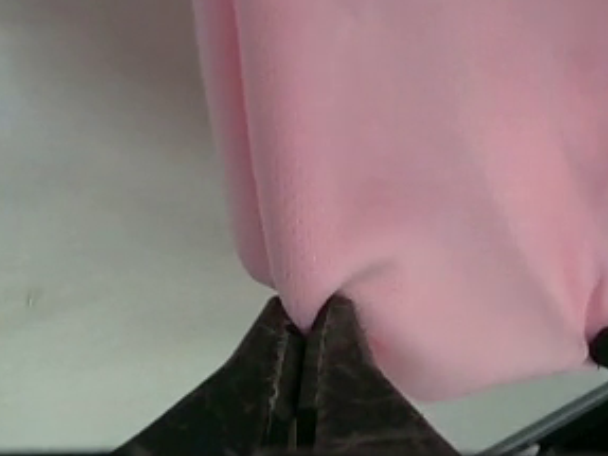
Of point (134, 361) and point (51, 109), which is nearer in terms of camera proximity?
point (51, 109)

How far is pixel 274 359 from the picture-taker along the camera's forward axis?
0.362 ft

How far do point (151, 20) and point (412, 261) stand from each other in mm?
102

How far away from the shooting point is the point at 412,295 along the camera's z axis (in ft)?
0.561

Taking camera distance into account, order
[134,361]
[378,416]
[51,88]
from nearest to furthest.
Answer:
[378,416], [51,88], [134,361]

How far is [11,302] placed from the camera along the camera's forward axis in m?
0.242

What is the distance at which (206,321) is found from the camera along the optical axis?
0.969 ft

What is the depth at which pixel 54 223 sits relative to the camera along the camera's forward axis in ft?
0.777

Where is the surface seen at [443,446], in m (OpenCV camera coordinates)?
(0.014, 0.022, 0.083)

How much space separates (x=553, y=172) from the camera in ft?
0.751

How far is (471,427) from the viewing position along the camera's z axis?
0.472m

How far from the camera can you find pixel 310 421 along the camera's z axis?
0.296 ft

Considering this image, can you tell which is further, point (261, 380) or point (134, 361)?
point (134, 361)

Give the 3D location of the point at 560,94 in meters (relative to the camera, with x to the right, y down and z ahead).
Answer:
(0.073, -0.038, 0.232)

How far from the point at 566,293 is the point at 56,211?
0.148 m

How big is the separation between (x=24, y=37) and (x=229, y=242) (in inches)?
4.05

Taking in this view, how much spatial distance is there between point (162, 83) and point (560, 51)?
4.46 inches

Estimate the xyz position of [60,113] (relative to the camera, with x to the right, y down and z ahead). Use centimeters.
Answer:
(-6.4, -3.0, 22.1)

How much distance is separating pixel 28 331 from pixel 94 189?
49 mm

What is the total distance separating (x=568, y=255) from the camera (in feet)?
0.781

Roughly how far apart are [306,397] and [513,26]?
157 mm

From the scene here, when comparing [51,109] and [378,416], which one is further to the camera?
[51,109]

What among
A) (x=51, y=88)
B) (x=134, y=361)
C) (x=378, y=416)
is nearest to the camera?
(x=378, y=416)
